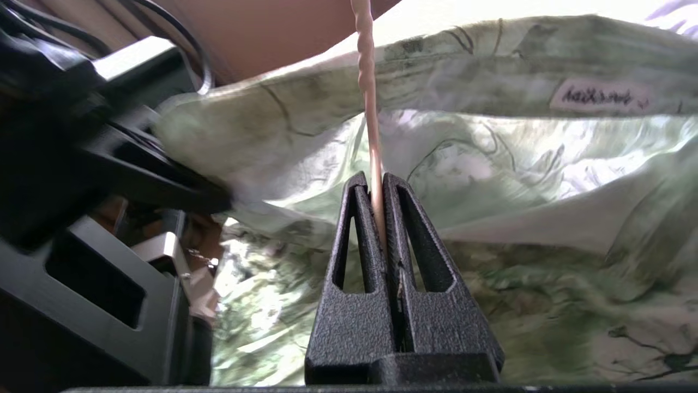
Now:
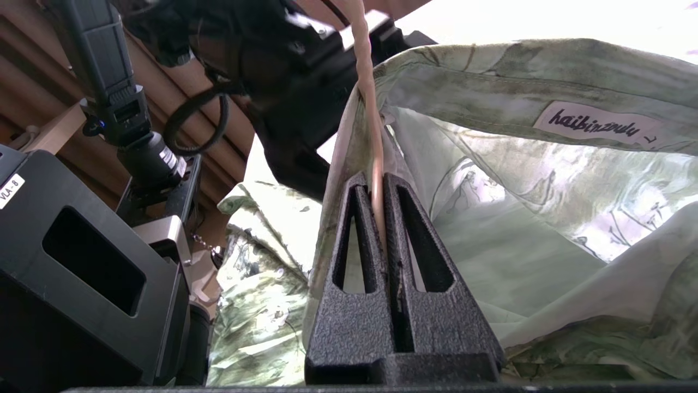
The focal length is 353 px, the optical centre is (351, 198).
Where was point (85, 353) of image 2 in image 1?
[93, 366]
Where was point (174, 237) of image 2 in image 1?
[171, 252]
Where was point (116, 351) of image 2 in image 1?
[123, 362]
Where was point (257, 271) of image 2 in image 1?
[251, 274]
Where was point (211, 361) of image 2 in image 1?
[214, 364]
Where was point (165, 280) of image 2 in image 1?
[165, 294]
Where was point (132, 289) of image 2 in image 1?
[134, 304]
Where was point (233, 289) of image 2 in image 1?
[230, 294]
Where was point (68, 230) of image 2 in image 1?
[67, 252]
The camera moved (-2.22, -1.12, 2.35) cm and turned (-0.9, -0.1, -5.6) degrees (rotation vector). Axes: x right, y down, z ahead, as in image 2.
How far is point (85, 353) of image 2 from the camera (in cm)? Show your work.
In image 1: (93, 366)
Lens distortion: small
Without the rotation = (93, 366) rotated by (0.9, 0.1, 5.6) degrees = (81, 333)
Disparity in y = 333 - 353 = -20 px
Pixels from centre = 333 - 198 = 135 px
Depth = (focal length * move down - pixels from centre * move ahead) / disparity = (353 * (-1.12) - 135 * 2.35) / (-20) = (-395.36 - 317.25) / (-20) = -712.61 / (-20) = 35.6 cm
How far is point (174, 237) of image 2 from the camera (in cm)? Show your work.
In image 1: (171, 252)
Lens distortion: small
Without the rotation = (171, 252) rotated by (0.9, 0.1, 5.6) degrees = (168, 229)
Disparity in y = 229 - 237 = -8 px, too small to triangulate
Depth: about 55.9 cm
